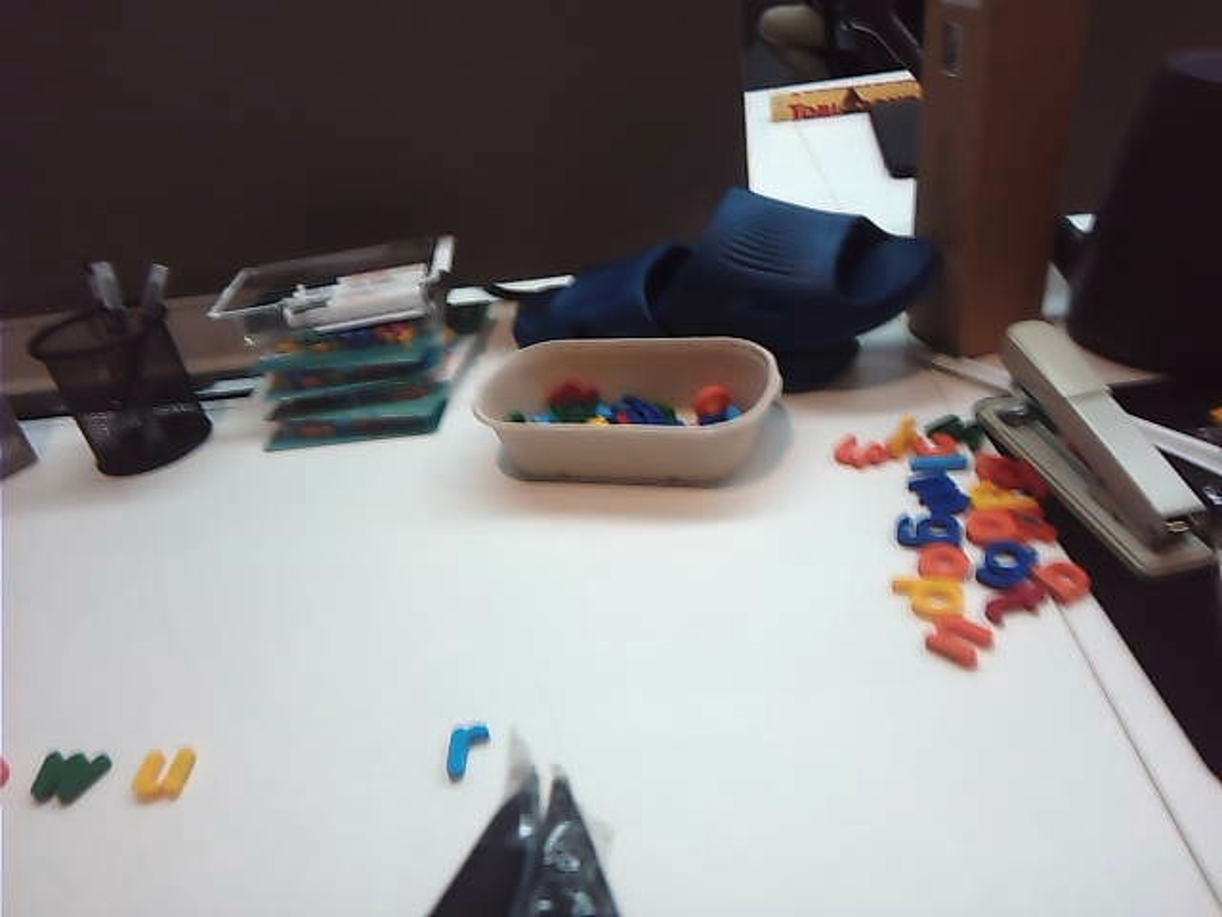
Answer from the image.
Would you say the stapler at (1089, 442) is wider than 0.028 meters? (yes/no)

Yes

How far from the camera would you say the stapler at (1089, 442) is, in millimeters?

438 millimeters

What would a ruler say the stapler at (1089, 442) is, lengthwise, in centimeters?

15.3 centimeters

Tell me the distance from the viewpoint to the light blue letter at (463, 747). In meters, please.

0.377 meters

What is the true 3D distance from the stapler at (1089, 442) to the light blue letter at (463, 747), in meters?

0.337 meters

